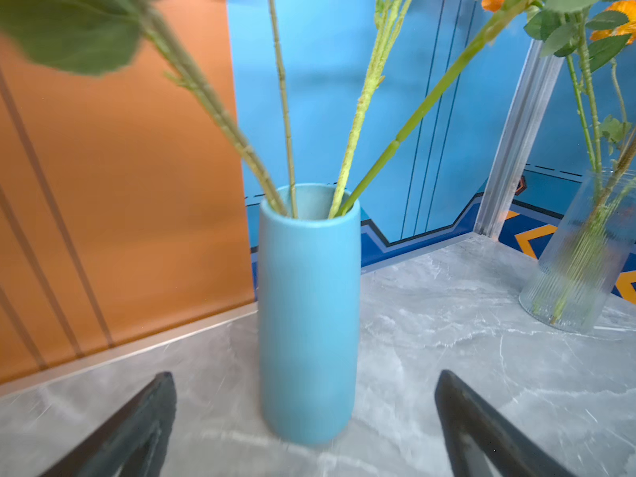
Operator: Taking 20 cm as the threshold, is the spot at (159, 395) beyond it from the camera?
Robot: no
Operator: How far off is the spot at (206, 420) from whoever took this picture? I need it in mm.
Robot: approx. 268 mm
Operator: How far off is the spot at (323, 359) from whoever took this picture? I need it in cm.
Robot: approx. 21.0 cm
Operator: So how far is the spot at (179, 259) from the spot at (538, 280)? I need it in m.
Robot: approx. 0.521 m
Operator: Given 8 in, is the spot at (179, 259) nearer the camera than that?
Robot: no
